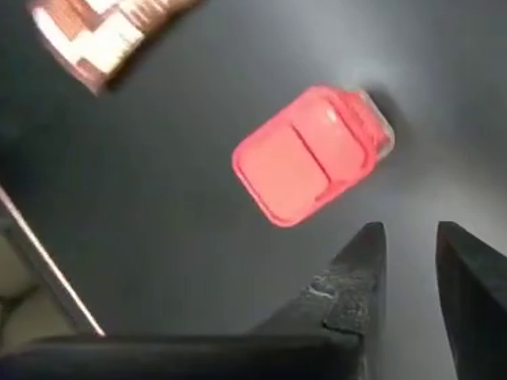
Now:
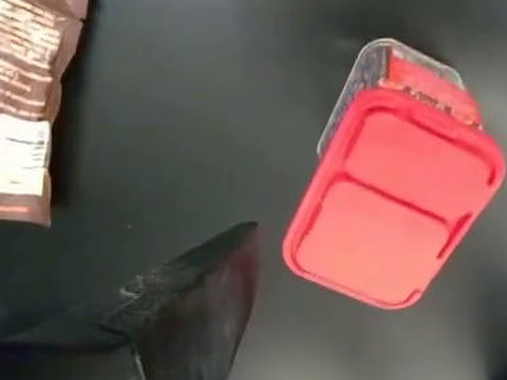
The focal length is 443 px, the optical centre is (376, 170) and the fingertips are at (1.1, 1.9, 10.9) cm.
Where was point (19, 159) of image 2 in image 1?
[112, 46]
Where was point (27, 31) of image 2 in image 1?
out of view
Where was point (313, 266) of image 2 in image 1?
[245, 168]
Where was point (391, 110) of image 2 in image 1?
[332, 104]
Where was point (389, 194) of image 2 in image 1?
[308, 146]
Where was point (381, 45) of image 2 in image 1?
[356, 95]
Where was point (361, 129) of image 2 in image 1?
[313, 104]
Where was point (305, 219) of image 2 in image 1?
[258, 138]
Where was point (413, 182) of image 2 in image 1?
[323, 146]
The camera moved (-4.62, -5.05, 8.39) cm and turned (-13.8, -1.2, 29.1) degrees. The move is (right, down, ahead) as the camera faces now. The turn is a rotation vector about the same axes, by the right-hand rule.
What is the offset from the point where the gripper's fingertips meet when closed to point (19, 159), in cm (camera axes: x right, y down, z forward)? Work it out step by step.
In image 1: (112, 46)
Lens distortion: small
Without the rotation = (112, 46) rotated by (13.8, 1.2, -29.1) degrees = (54, 84)
Shift in y = 84 − 159 = -75 px
Pixels from centre = 84 − 170 = -86 px
Depth = (focal length × move down − pixels from centre × move ahead) ÷ shift = (443 × (-5.05) − (-86) × 8.39) ÷ (-75) = (-2237.15 − (-721.54)) ÷ (-75) = -1515.61 ÷ (-75) = 20.2 cm
Right of the camera ≈ -16.5 cm
Down from the camera ≈ -0.5 cm
Offset = (right, down, depth) − fingertips = (-16.5, -0.5, 20.2) − (1.1, 1.9, 10.9) = (-17.6, -2.4, 9.3) cm
Between the fingers? no
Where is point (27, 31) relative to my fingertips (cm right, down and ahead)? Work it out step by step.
In image 1: out of view, so can't triangulate
Depth by eye ≈ 17.9 cm
Right of the camera ≈ -14.3 cm
Down from the camera ≈ -5.7 cm
Offset = (right, down, depth) − fingertips = (-14.3, -5.7, 17.9) − (1.1, 1.9, 10.9) = (-15.4, -7.6, 7.0) cm
Between the fingers? no
